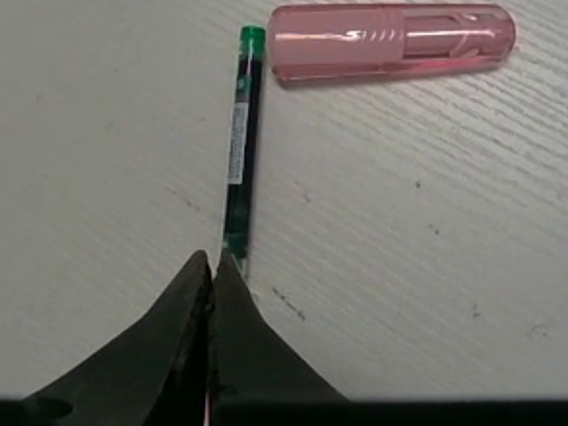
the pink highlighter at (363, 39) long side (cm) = 8.4
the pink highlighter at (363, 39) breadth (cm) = 2.5
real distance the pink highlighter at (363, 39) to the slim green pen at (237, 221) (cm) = 7.9
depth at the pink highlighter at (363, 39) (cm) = 26.6
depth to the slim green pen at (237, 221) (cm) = 27.7
